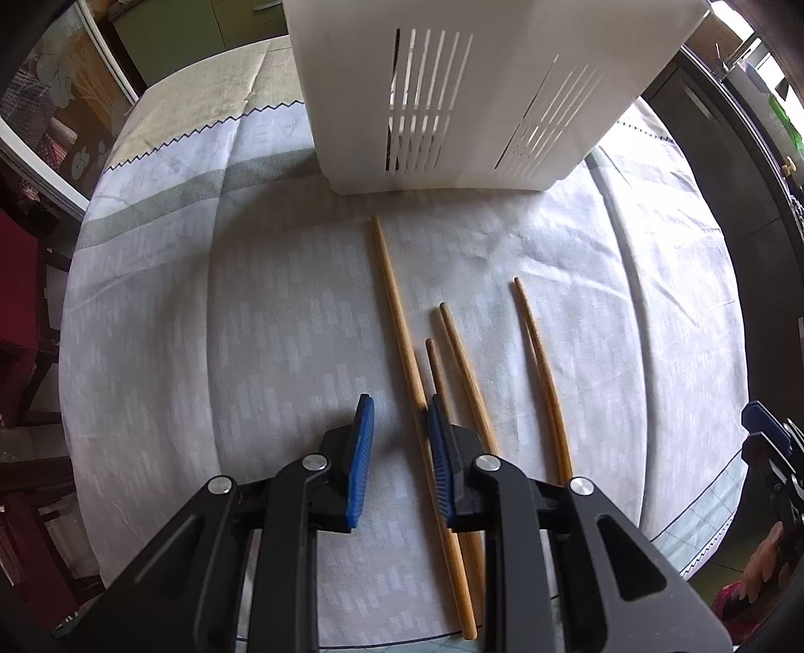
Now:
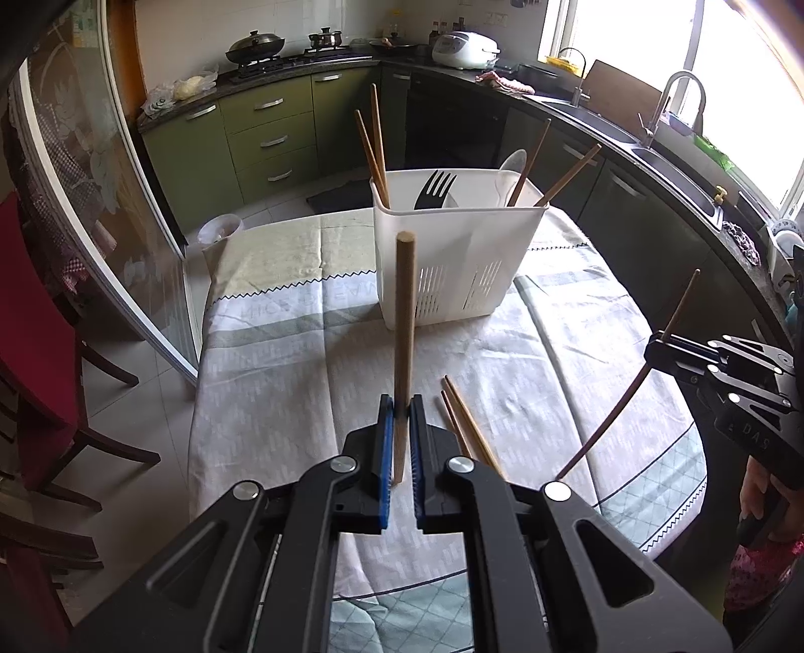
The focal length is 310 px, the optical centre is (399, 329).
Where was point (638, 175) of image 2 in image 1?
[714, 96]
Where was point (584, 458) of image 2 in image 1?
[642, 487]
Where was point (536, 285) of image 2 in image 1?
[615, 167]
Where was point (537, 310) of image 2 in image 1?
[619, 206]
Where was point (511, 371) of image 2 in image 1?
[572, 312]
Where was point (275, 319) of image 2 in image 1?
[158, 188]
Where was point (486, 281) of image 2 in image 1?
[559, 111]
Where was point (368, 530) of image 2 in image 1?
on the gripper
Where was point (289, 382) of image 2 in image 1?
[151, 300]
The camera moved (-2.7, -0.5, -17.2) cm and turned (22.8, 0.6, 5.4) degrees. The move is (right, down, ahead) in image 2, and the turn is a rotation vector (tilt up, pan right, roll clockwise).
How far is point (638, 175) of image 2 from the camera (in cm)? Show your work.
Same point in image 1: (714, 96)
Lens distortion: too large to triangulate
Estimated depth: about 58.3 cm
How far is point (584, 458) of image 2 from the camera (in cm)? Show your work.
Same point in image 1: (642, 487)
Lens distortion: too large to triangulate
Estimated depth: about 26.0 cm
